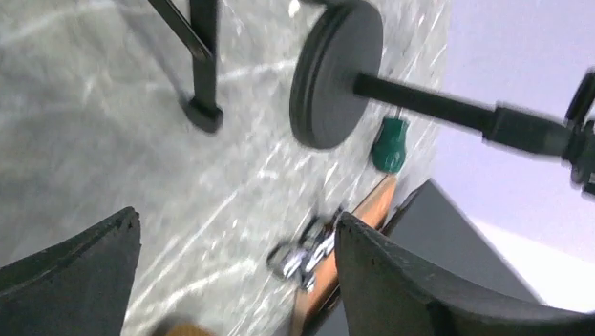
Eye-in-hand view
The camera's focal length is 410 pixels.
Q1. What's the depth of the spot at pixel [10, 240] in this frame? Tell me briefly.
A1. The depth is 13.3 centimetres.

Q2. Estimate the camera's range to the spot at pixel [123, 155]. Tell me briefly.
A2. Close to 16.4 centimetres.

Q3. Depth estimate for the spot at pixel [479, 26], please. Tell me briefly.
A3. Depth: 53.0 centimetres.

